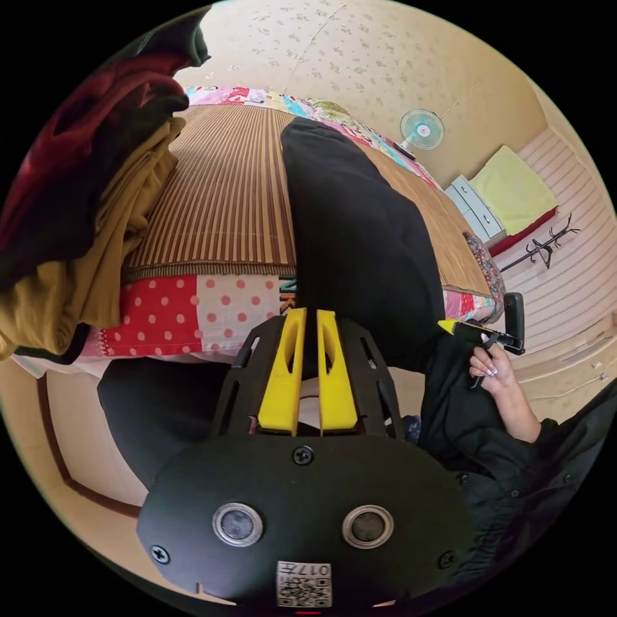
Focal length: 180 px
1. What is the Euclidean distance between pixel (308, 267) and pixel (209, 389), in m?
0.193 m
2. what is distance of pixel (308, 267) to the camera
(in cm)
22.2 cm
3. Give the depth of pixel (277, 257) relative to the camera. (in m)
0.209 m
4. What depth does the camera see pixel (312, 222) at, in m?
0.241 m
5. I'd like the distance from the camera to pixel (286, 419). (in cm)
6.2 cm
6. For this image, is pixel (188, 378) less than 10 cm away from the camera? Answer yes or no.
No
